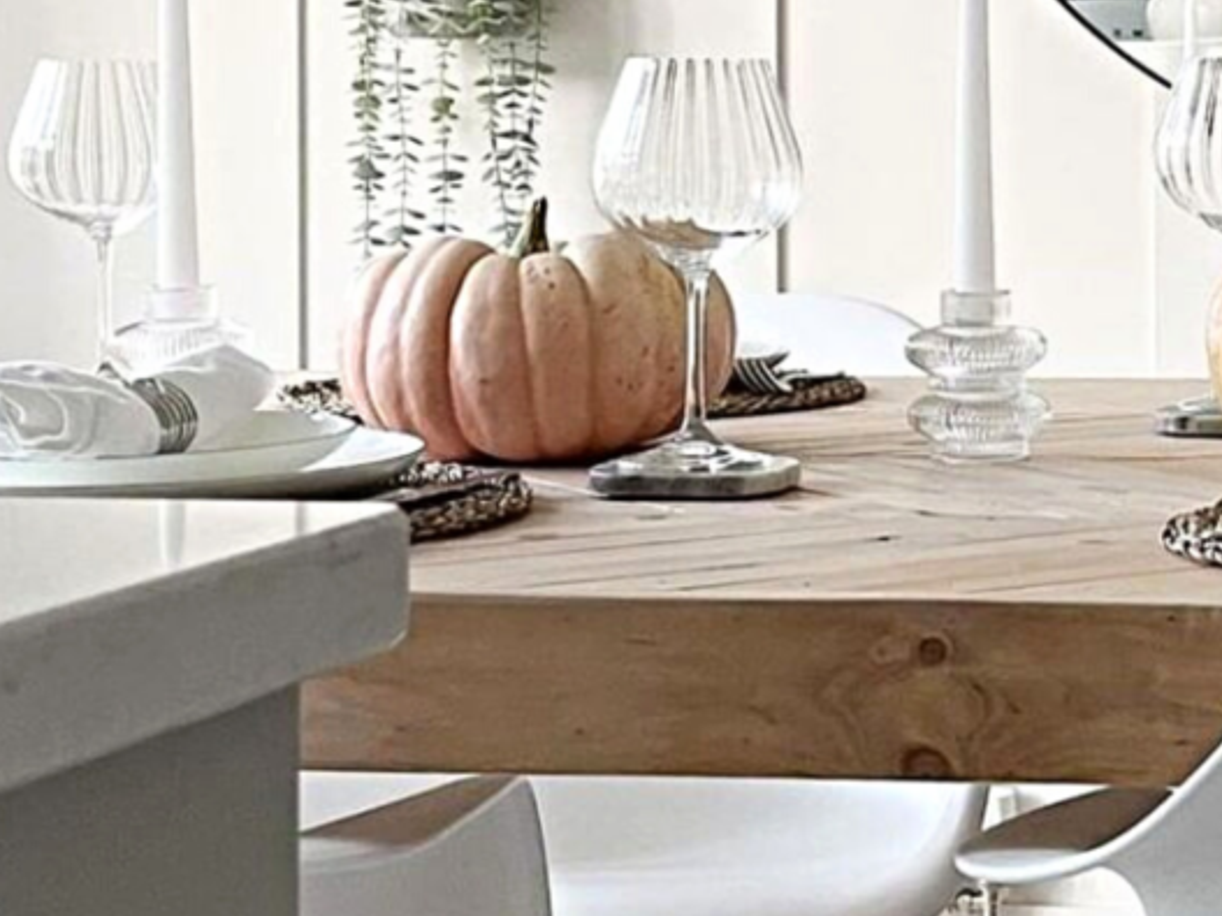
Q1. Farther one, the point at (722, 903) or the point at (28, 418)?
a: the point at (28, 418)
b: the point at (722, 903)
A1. b

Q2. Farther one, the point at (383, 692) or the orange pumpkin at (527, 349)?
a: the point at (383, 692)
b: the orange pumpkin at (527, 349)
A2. b

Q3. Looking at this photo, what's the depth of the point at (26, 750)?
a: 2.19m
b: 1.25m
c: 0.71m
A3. b

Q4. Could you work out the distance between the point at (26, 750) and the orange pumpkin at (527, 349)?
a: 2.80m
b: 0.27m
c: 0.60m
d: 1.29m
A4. d

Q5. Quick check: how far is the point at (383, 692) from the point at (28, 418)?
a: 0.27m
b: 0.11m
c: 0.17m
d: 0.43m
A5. a

